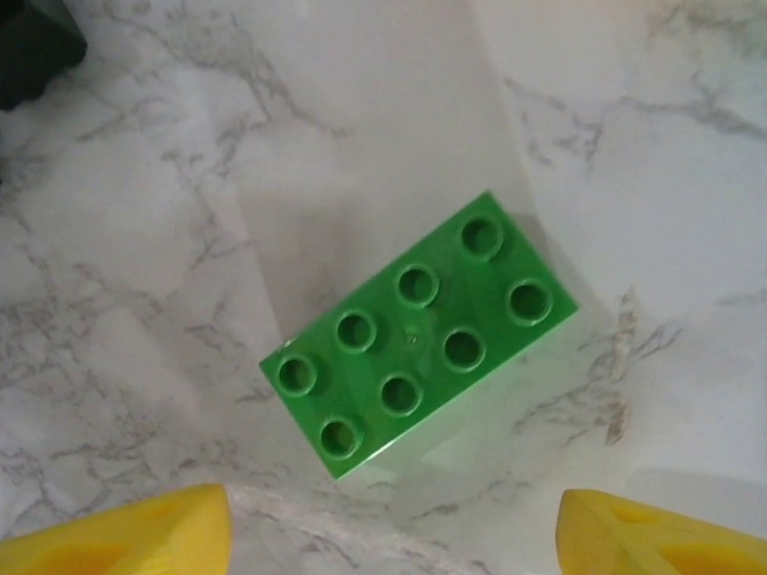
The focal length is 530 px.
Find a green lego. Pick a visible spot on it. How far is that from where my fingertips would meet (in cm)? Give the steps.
Where the fingertips would meet: at (394, 515), depth ≈ 9.3 cm
Green lego: at (470, 296), depth ≈ 10.8 cm
Ahead = object depth − fingertip depth = 10.8 − 9.3 = 1.5 cm
Right of the fingertips ≈ 1.6 cm
Down from the fingertips ≈ -3.9 cm
Total distance = √(ahead² + right² + down²) = √(1.5² + 1.6² + (-3.9)²) = 4.5 cm
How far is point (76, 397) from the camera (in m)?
0.149
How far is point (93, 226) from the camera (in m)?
0.150
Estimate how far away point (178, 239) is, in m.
0.144
